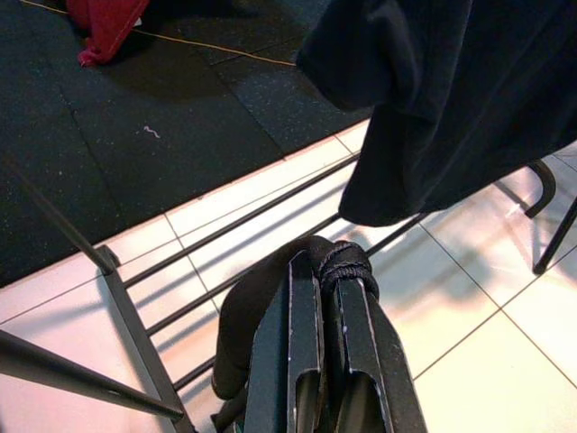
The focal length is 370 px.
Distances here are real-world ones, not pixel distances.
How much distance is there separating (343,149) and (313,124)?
0.118 metres

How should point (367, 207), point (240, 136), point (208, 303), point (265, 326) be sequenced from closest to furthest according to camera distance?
point (265, 326)
point (367, 207)
point (208, 303)
point (240, 136)

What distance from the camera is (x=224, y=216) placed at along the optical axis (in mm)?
902

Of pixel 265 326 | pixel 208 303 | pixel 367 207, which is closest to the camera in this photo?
pixel 265 326

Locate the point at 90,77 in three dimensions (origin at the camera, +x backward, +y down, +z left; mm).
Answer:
(-1104, -422, 608)

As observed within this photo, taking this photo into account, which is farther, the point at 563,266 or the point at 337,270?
the point at 563,266

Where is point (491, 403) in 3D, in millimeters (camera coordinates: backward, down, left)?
(-744, 384, -411)

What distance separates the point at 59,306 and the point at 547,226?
1.204 m

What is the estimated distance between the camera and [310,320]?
2.95 inches

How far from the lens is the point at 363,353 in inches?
2.70

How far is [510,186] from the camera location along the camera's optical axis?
103.6cm

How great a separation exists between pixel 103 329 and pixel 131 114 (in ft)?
1.983

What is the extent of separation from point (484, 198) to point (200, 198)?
2.523ft

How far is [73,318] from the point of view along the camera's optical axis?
29.86 inches

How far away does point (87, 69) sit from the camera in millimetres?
1119

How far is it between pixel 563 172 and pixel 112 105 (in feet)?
4.431

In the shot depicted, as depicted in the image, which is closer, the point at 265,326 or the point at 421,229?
the point at 265,326

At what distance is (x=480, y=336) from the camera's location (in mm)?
815

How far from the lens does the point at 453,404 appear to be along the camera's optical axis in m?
0.739

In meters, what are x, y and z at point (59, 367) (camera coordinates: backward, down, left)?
(-0.256, 0.106, 0.163)

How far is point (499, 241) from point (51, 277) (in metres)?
1.074

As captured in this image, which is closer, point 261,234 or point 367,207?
point 367,207

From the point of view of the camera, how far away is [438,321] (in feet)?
2.704
